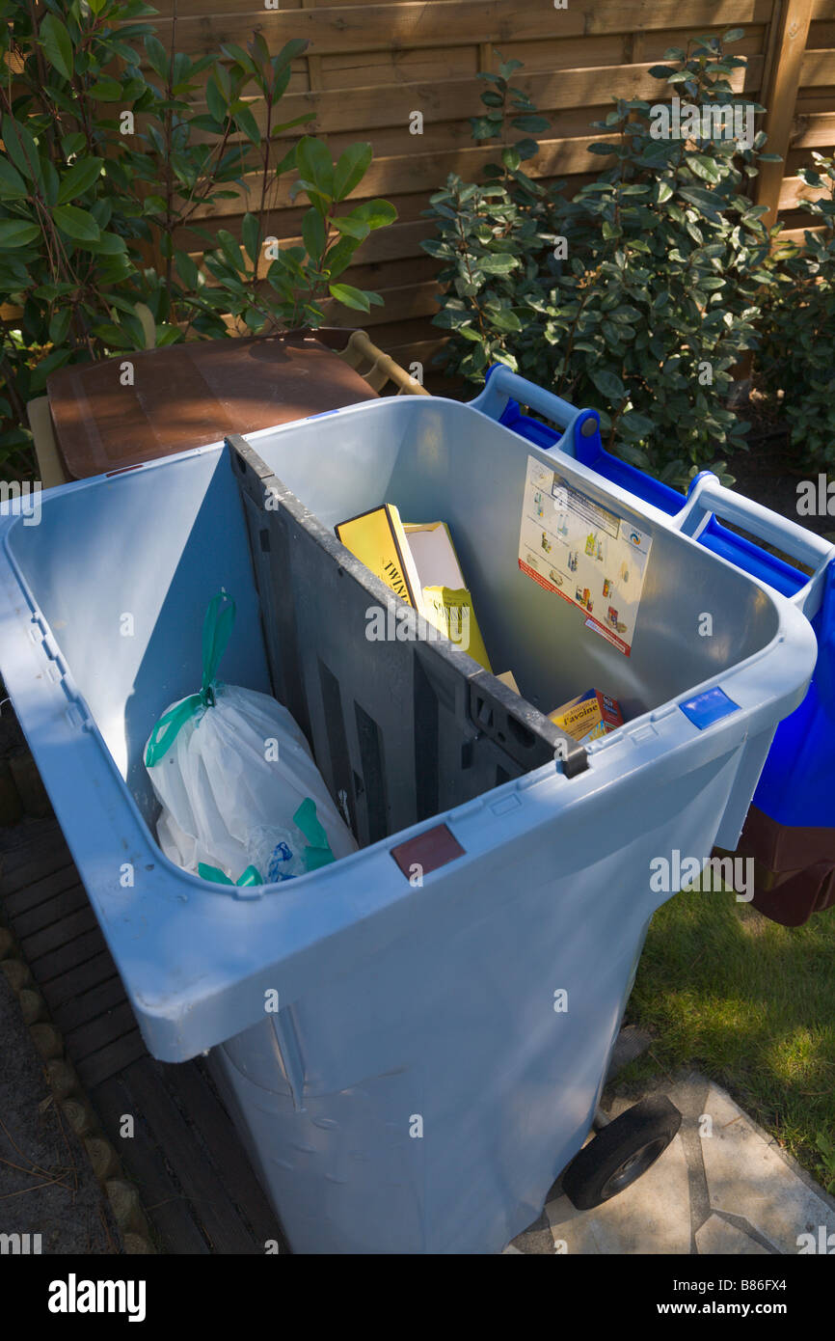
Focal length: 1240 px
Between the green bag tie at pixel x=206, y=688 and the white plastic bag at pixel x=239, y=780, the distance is 125 millimetres.
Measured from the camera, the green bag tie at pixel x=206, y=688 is 1420 millimetres away.
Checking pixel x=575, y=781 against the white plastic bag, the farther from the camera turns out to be the white plastic bag.
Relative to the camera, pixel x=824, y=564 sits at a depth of 1201 millimetres.
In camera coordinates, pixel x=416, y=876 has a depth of 922 millimetres.
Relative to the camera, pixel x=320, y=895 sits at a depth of 914 millimetres.
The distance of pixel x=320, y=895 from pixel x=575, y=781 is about 219 millimetres.
